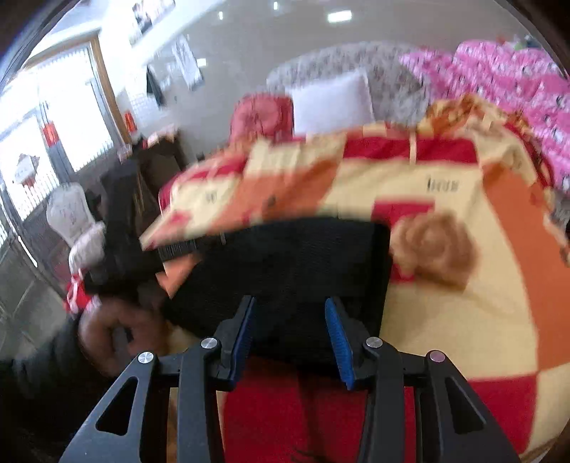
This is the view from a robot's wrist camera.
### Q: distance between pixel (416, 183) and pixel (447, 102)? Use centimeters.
about 55.9 cm

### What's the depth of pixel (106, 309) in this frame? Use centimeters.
about 12.9 cm

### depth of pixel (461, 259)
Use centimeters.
about 16.6 cm

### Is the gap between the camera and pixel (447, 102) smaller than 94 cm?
yes

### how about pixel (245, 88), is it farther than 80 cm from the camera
yes

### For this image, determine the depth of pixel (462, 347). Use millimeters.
about 111 mm

